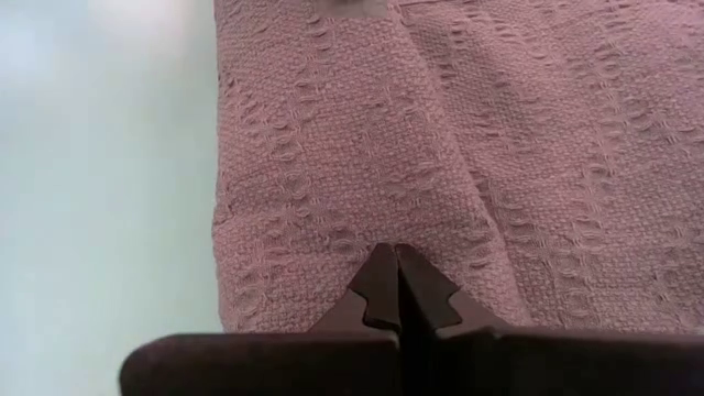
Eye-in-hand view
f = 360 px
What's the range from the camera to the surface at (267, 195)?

12cm

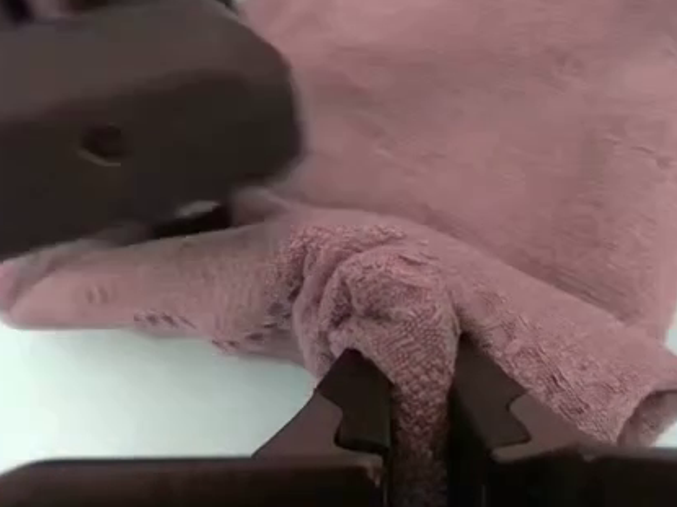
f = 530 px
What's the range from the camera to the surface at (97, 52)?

8cm

